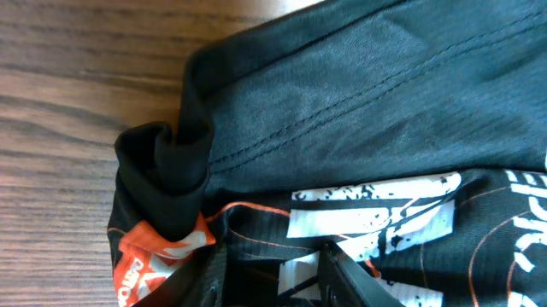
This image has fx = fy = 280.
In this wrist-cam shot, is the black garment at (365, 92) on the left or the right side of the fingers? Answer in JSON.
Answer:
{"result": "right"}
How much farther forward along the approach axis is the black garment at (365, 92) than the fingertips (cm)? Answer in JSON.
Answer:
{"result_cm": 0.8}
